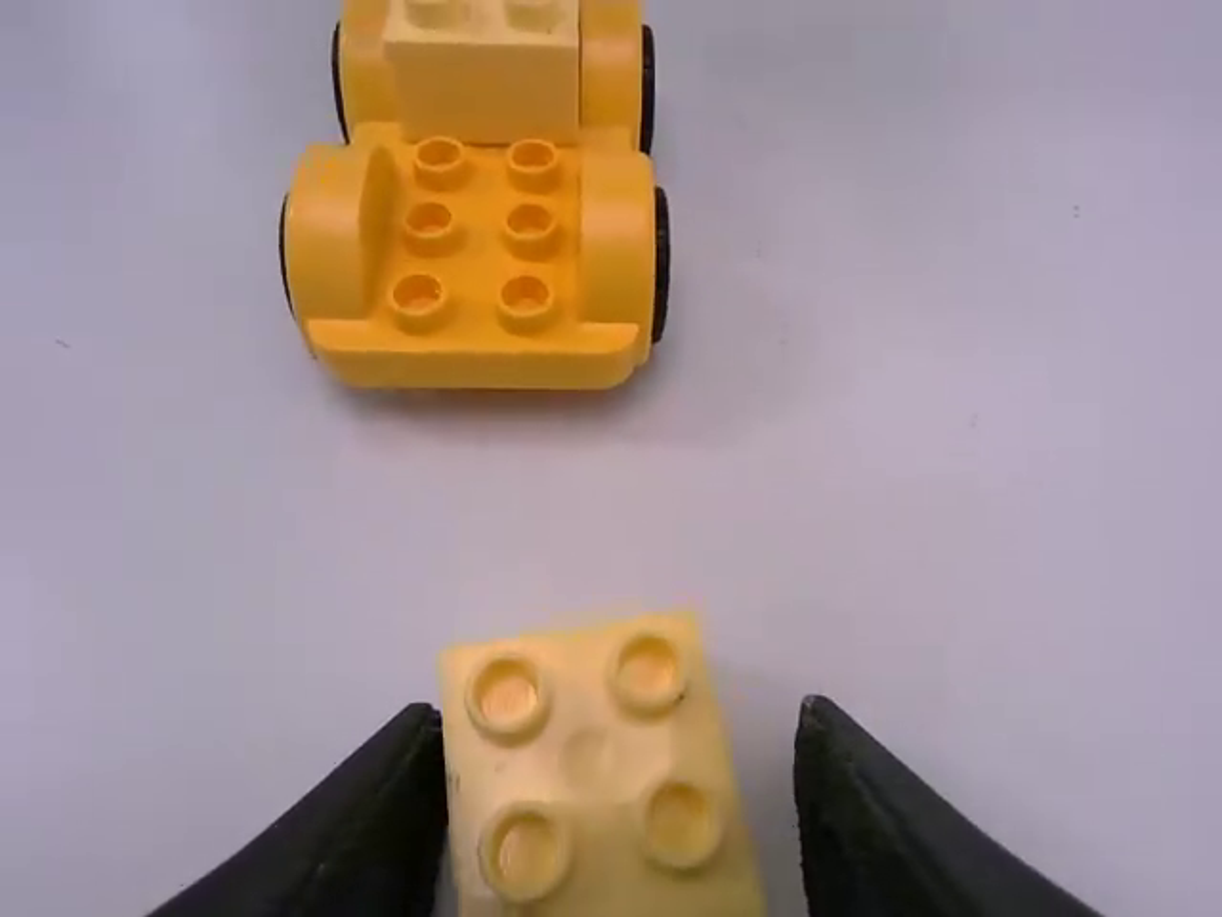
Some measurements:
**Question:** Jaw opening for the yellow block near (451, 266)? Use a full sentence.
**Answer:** The yellow block near (451, 266) is roughly 56 mm across.

